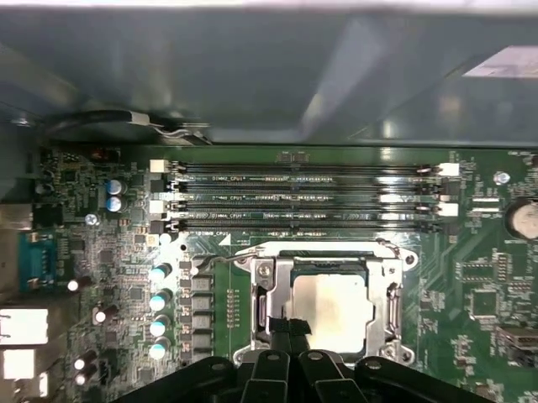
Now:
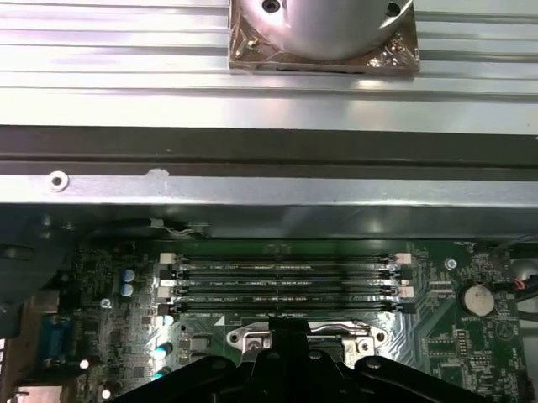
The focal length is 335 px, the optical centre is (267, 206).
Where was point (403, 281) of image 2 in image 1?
[442, 197]
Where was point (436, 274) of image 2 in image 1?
[482, 189]
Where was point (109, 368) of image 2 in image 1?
[103, 289]
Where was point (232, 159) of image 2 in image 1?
moved
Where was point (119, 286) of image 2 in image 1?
[105, 200]
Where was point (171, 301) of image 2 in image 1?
[167, 218]
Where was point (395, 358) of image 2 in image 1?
[424, 282]
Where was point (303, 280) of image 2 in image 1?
[324, 194]
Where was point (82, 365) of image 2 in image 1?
[71, 287]
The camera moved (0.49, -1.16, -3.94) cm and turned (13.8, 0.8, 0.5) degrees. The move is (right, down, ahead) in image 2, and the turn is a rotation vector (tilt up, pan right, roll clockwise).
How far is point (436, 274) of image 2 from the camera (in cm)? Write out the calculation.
Same point in image 1: (482, 189)
Lens distortion: small
Corrected for the turn = (482, 189) rotated by (-13.8, -0.8, -0.5) degrees = (479, 268)
Parallax in x = 479 - 436 = 43 px
Pixels from centre = 479 - 267 = 212 px
Depth = (focal length * move right - pixels from centre * move ahead) / parallax = (335 * 0.49 - 212 * (-3.94)) / 43 = (164.15 - (-835.28)) / 43 = 999.43 / 43 = 23.2 cm
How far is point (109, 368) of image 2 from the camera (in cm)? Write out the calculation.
Same point in image 1: (103, 289)
Lens distortion: small
Corrected for the turn = (103, 289) rotated by (-13.8, -0.8, -0.5) degrees = (82, 385)
Parallax in x = 82 - 109 = -27 px
Pixels from centre = 82 - 267 = -185 px
Depth = (focal length * move right - pixels from centre * move ahead) / parallax = (335 * 0.49 - (-185) * (-3.94)) / (-27) = (164.15 - 728.9) / (-27) = -564.75 / (-27) = 20.9 cm
